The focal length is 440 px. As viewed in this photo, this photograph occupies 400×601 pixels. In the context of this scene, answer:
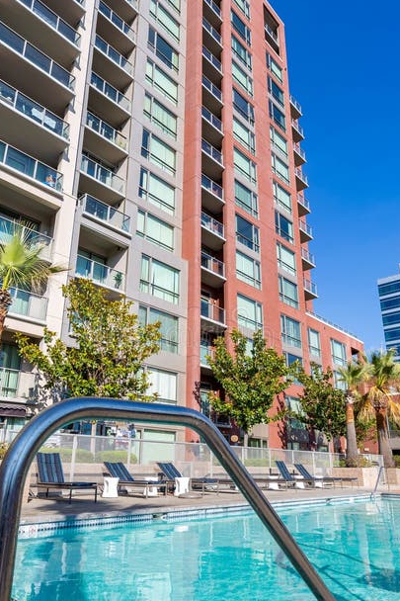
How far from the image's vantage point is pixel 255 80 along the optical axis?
35.9 metres

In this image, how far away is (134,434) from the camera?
1921 centimetres

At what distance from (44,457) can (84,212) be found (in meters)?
12.7

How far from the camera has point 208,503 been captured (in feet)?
41.1

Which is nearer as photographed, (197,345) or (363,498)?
(363,498)

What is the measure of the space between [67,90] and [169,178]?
762 cm

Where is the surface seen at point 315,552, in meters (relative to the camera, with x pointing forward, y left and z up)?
(8.04, -2.19, -4.77)

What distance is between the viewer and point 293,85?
42.7 metres

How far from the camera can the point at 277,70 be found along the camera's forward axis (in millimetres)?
39974

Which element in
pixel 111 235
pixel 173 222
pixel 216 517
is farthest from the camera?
pixel 173 222

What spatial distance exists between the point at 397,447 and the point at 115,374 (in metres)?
40.9

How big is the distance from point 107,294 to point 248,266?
37.7 feet

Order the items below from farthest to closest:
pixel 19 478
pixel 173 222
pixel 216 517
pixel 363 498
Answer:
pixel 173 222 → pixel 363 498 → pixel 216 517 → pixel 19 478

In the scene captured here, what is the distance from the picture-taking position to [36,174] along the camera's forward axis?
65.7ft

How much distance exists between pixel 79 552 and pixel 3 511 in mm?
7491

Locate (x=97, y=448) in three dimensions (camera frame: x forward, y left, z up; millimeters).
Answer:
(14386, 3462, -4983)

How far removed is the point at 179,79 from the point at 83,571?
30414mm

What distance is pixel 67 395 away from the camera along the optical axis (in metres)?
16.4

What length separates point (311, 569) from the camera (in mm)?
2100

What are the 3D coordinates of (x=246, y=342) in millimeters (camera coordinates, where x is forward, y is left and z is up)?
(26259, -2786, -2569)

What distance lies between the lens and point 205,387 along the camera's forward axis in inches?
1007

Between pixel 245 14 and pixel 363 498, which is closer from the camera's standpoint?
pixel 363 498

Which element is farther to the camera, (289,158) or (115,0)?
(289,158)
